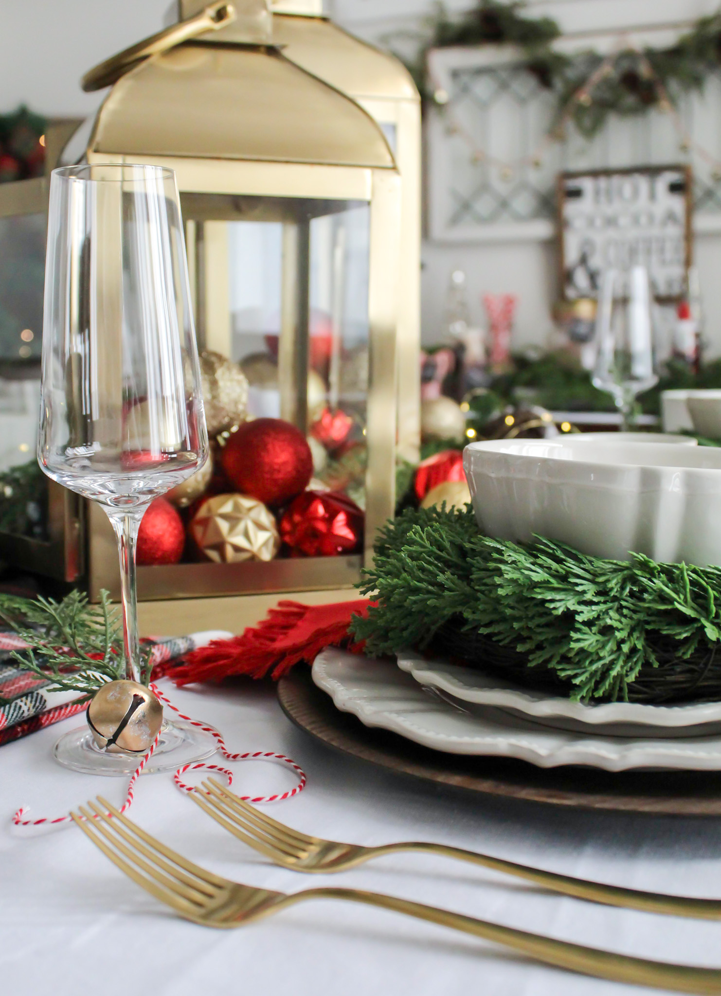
Compare the red glitter ornament at (268, 460) with the red and white striped twine at (190, 767): which one is closer to the camera?
the red and white striped twine
How wide does the hand have to open to take the gold ornament at (235, 530)?
53 mm
Check whether the champagne flute at (117, 379) measures more than 140 mm from side to side. Answer yes or no.
no
What's the grasp width for the red glitter ornament at (268, 460)?
54 mm
How much does the champagne flute at (117, 379) measure along its longest side?
256 mm
From where this photo was taken, how far away is the gold ornament at (235, 530)?
817 mm
Which is the far one, the red fringed napkin at (274, 642) or the champagne flute at (117, 379)?
the red fringed napkin
